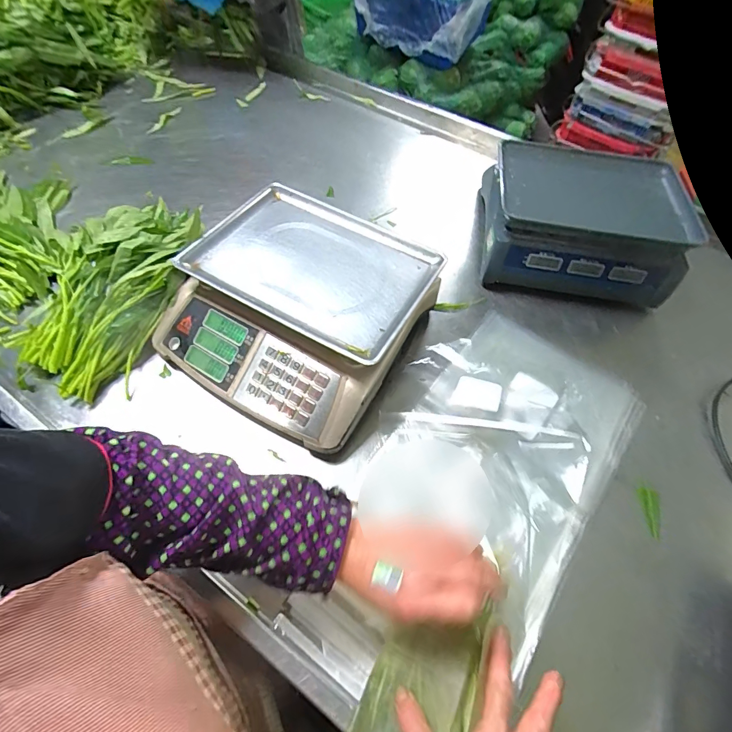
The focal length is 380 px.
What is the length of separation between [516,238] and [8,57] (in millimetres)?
1166

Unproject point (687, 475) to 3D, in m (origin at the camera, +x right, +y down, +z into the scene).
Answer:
(0.463, 0.158, 0.548)

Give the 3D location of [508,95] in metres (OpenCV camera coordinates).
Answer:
(0.690, -1.306, 1.839)

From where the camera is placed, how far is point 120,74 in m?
1.029

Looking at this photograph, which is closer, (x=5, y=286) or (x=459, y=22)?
(x=5, y=286)

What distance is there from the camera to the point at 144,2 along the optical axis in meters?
1.012

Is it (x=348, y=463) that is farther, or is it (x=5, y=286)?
(x=5, y=286)

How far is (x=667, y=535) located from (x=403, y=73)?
6.569ft

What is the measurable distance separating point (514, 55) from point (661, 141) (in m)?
0.986

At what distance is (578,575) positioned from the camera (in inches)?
20.41

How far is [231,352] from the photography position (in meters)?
0.542

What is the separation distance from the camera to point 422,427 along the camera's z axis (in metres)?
0.499

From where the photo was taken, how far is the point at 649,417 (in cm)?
58.7

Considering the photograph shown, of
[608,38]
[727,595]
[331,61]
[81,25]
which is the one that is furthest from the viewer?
[331,61]

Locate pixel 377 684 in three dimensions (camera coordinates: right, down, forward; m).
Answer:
(0.011, 0.294, 0.351)

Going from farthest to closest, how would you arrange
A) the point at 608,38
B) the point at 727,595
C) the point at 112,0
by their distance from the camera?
the point at 608,38 > the point at 112,0 > the point at 727,595

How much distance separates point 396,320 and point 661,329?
0.534m

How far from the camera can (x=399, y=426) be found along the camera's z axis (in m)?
0.508

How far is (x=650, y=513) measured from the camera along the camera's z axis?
1.653 feet

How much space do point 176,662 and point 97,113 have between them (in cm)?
120.9

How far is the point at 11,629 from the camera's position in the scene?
0.564 feet

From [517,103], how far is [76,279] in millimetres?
2216
